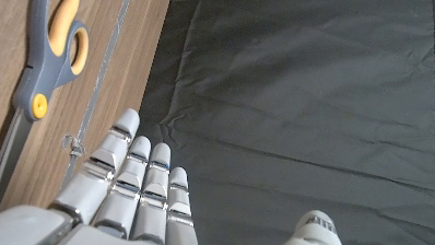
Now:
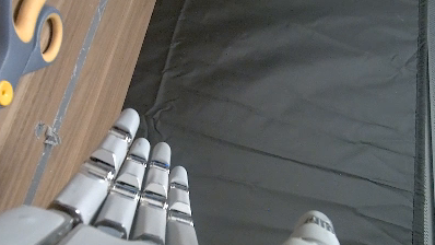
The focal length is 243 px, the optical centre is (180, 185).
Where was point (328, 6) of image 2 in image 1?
[338, 7]
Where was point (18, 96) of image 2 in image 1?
[49, 109]
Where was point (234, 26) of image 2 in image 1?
[244, 32]
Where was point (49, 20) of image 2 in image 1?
[76, 34]
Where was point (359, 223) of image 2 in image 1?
[383, 225]
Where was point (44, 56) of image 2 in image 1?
[72, 69]
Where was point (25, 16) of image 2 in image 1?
[57, 32]
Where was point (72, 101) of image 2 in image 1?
[94, 112]
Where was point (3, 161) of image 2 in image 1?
[35, 173]
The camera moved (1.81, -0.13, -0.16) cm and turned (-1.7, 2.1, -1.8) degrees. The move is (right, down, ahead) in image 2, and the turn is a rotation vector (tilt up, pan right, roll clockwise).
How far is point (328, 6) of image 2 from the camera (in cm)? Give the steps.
Match in image 1: (338, 7)
Lens distortion: small, but non-square pixels can throw off triangulation
Estimated depth ~ 72.6 cm
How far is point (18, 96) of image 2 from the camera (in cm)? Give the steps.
Match in image 1: (49, 109)
Lens distortion: small, but non-square pixels can throw off triangulation
Estimated depth ~ 20.7 cm
